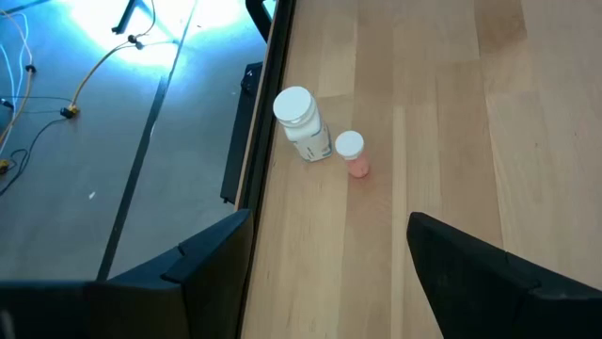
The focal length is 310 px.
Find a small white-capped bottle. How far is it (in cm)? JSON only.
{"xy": [295, 107], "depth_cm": 29.0}
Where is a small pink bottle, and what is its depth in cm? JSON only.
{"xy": [350, 140], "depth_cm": 28.1}
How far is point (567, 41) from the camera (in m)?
0.313
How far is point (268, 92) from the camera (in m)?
0.404
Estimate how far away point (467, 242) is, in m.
0.078
